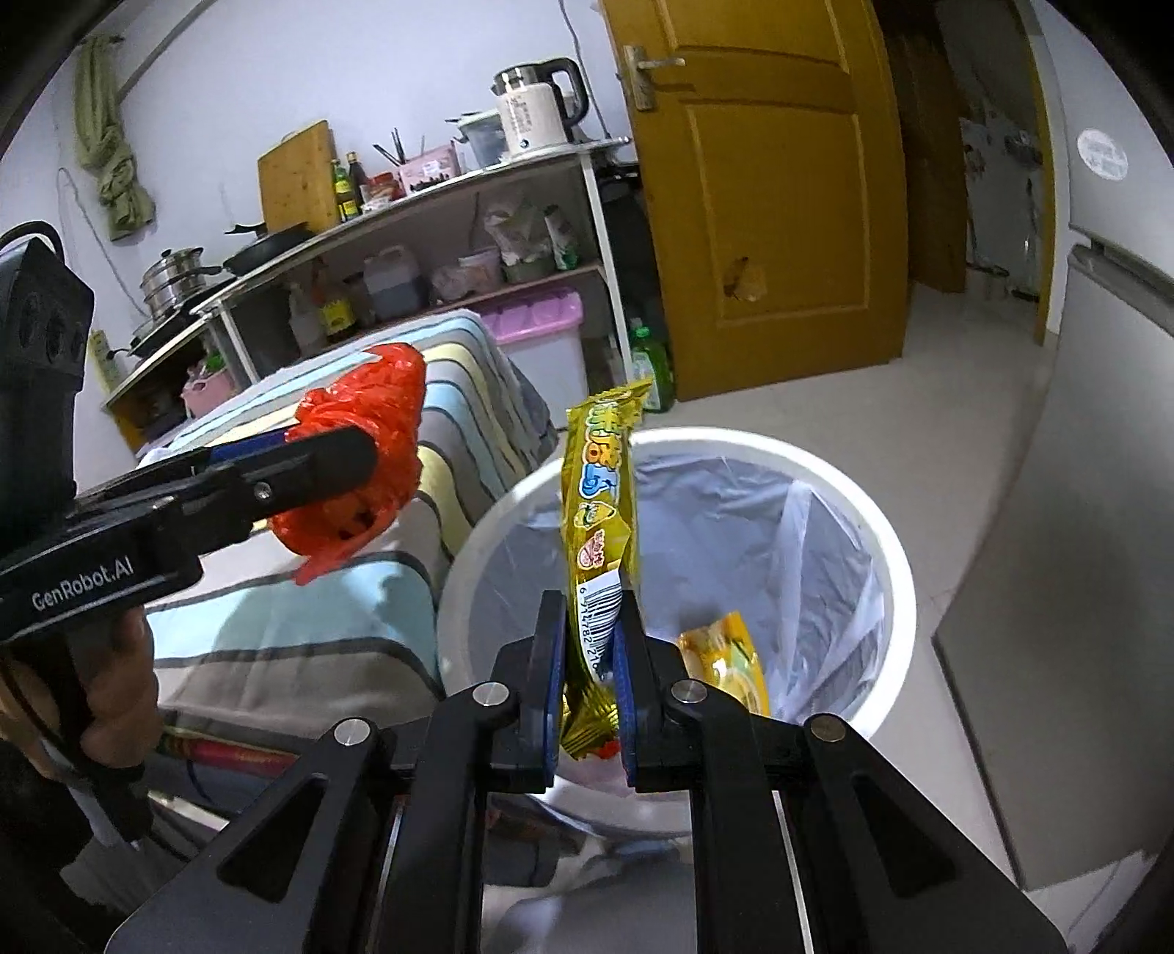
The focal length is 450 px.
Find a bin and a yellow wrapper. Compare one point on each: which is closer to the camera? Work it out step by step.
Bin: at (752, 525), depth ≈ 30.3 cm
Yellow wrapper: at (601, 548), depth ≈ 11.4 cm
Compare the depths: 11.4 < 30.3
Answer: yellow wrapper
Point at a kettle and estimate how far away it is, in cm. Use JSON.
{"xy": [536, 120], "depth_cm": 69.9}
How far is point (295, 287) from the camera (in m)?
1.099
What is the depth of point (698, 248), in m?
0.983
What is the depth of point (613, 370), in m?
1.422
